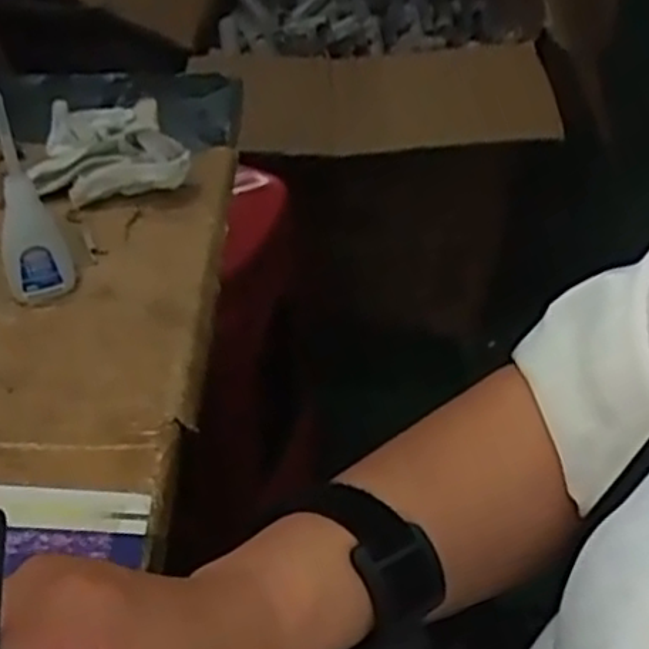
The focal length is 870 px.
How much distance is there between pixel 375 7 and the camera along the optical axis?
1.716 metres

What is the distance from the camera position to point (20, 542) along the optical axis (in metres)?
0.333

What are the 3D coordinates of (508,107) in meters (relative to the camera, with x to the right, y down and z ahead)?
(0.228, -0.268, 1.233)

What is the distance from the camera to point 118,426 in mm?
388

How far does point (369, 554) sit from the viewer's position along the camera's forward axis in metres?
0.293

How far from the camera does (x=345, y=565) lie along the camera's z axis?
0.944ft

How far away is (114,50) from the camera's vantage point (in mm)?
1332

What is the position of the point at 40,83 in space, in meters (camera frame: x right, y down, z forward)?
(-0.208, -0.172, 0.653)

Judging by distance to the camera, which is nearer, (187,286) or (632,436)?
(632,436)

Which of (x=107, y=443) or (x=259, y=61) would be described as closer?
(x=107, y=443)

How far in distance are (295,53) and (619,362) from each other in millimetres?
1233

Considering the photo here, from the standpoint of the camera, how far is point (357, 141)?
120.0 centimetres

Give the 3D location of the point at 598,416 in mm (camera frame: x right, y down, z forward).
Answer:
(102, 36, 344)

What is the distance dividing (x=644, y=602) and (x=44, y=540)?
0.226 meters

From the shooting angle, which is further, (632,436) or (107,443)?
(107,443)

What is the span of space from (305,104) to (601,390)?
99.7 cm

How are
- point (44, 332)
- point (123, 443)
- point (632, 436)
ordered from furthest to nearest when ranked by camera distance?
point (44, 332)
point (123, 443)
point (632, 436)

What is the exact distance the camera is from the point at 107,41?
1.310 meters

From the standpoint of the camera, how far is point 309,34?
1563 mm

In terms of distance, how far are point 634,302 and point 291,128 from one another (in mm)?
920

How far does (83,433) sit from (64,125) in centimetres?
24.2

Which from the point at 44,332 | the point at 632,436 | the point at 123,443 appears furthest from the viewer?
the point at 44,332

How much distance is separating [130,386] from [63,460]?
53 millimetres
